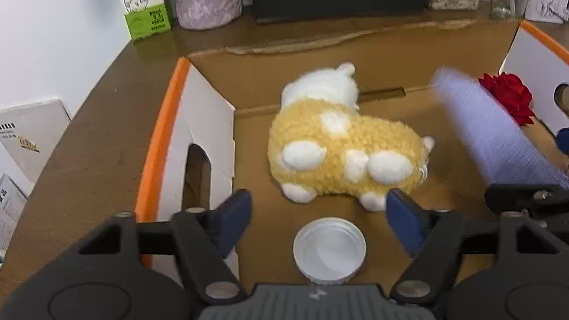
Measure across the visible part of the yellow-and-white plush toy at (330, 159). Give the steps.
True size ≈ 7.3 cm
Opposite edges: (292, 201), (371, 116)
Apparent size = √((371 - 292)² + (201 - 116)²) = 116 px
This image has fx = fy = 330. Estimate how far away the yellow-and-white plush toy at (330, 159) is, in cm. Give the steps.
Depth = focal length × true size / apparent size = 330 × 7.3 / 116 = 20.8 cm
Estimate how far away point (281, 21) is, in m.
0.464
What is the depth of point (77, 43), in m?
0.565
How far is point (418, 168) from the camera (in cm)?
18.4
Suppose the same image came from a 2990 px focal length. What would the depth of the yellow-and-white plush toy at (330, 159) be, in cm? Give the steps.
Depth = focal length × true size / apparent size = 2990 × 7.3 / 116 = 188.2 cm
